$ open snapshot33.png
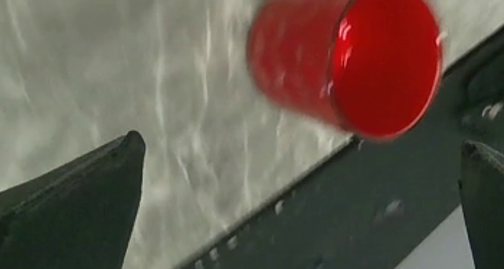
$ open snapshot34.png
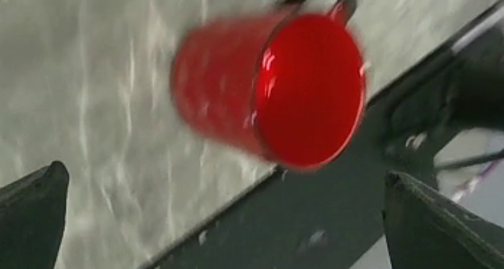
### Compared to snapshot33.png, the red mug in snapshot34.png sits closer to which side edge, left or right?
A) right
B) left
B

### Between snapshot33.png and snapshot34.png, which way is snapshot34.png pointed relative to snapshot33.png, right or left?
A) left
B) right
B

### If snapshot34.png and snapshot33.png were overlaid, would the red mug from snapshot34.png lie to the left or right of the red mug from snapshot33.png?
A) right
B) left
B

